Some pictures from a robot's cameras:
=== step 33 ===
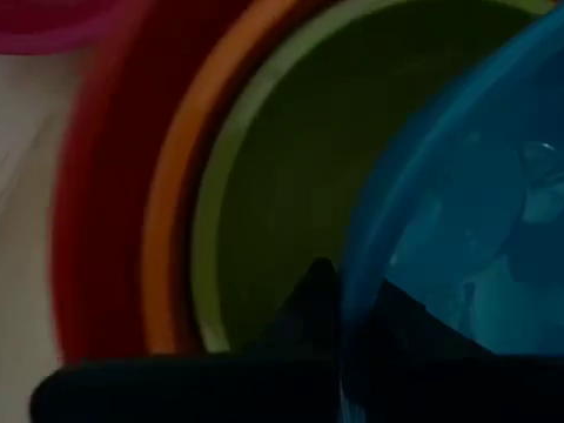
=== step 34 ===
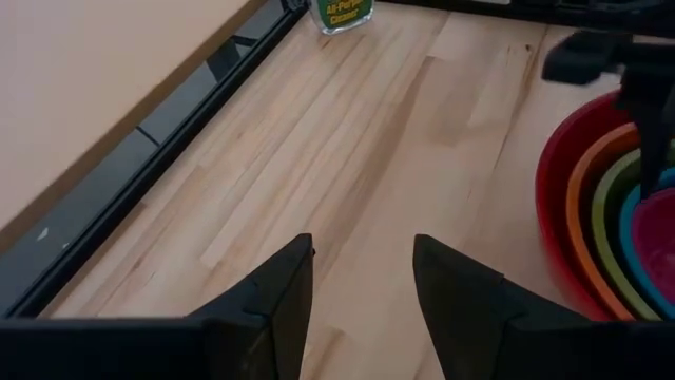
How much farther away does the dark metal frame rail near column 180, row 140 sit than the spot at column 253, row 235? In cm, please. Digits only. 8.8
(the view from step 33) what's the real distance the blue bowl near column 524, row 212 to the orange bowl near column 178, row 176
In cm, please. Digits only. 10.2
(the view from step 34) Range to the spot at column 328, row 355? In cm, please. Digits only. 31.6
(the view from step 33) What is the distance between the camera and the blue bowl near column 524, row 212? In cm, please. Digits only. 10.9
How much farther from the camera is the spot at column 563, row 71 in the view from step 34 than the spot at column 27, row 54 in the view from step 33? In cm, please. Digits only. 7.4
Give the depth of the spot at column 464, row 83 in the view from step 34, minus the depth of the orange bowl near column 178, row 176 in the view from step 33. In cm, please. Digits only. 37.0
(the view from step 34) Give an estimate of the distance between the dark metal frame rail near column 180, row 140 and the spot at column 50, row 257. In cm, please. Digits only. 21.1
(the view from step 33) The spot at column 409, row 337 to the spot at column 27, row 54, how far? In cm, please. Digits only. 15.8
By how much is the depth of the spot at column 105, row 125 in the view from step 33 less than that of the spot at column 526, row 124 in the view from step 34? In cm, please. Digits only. 32.8
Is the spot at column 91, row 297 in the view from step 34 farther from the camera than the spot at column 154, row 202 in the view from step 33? Yes.
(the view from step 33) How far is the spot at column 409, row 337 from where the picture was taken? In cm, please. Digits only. 6.3
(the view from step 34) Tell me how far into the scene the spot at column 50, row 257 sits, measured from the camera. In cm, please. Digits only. 41.1
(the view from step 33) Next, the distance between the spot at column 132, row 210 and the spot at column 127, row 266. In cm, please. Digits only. 1.4
